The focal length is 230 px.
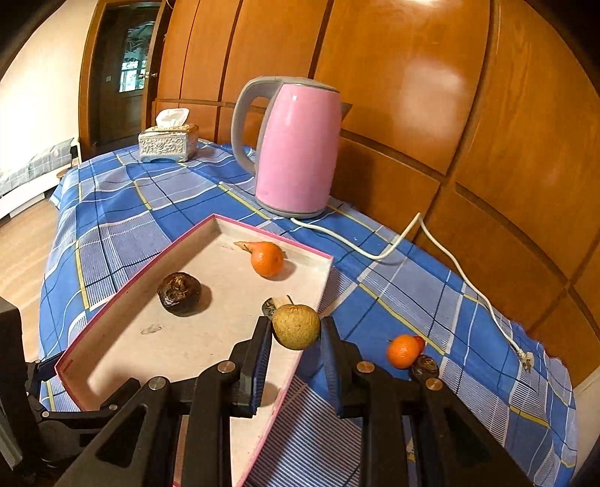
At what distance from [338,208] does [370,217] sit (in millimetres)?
88

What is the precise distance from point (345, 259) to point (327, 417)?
232mm

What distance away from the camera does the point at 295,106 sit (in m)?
0.298

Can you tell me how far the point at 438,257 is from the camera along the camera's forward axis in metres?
0.426

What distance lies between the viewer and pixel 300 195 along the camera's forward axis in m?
0.383

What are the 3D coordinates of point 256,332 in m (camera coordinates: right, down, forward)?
(-0.018, 0.033, 0.102)

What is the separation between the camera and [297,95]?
287 millimetres

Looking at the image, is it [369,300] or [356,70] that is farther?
[356,70]

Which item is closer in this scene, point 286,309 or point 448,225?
point 286,309

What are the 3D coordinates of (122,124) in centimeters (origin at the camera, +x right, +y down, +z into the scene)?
(-295.6, -233.1, 258.8)

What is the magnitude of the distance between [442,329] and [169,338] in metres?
0.361

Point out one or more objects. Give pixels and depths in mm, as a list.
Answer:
- wood panelling [431,93]: 296 mm
- pink kettle [296,150]: 336 mm

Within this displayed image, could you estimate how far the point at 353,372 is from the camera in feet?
0.248

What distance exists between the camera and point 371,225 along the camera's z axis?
0.449m

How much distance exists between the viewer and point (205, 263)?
0.285 metres

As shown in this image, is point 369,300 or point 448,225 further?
point 448,225

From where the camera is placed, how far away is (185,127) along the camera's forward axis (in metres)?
0.534

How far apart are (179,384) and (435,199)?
49.5cm
